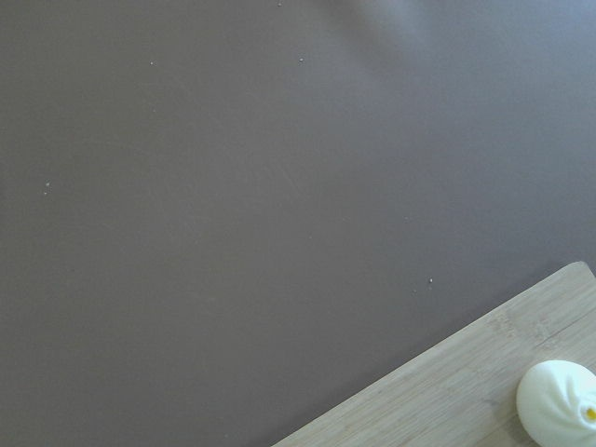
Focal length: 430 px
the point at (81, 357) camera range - 297mm.
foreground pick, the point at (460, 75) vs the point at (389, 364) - The point at (389, 364).
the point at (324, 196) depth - 341mm.
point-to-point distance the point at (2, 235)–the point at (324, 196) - 239mm.
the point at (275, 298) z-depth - 318mm.
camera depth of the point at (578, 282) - 324mm.
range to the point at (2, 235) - 313mm.
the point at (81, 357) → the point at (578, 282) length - 363mm.
